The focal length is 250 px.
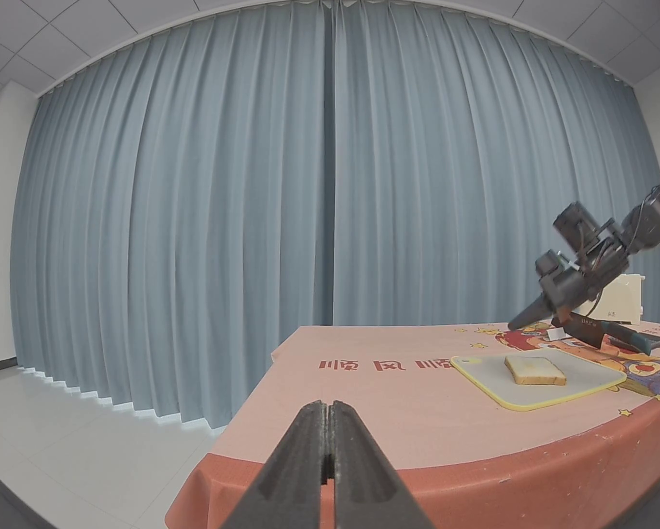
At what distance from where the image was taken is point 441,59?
1214 millimetres

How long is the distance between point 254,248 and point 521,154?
61.77 inches

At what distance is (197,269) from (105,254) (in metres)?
0.695

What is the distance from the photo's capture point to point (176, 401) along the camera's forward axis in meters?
1.156

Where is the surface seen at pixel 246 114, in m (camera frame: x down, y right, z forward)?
(-0.834, -0.450, 1.228)

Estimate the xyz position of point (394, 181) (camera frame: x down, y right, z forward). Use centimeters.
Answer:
(-41.4, 32.1, 120.8)

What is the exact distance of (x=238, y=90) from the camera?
1249 millimetres

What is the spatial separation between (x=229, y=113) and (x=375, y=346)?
1423 millimetres

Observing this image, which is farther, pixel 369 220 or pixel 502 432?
pixel 369 220

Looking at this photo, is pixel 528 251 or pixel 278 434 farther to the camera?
pixel 528 251

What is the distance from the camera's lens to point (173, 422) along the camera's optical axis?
1.161 meters

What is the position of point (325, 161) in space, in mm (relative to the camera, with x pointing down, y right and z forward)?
(-518, -19, 1219)

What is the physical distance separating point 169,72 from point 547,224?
2.562 metres

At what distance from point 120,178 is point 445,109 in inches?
76.98

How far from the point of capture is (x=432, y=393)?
0.303 meters

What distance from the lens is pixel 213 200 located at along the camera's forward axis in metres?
1.211

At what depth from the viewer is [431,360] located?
43.8 centimetres

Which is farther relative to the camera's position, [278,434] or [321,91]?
[321,91]

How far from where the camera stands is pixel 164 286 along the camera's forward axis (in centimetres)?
120.0

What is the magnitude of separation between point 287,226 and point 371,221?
0.406 m

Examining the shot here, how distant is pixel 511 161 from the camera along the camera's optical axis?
3.834 ft
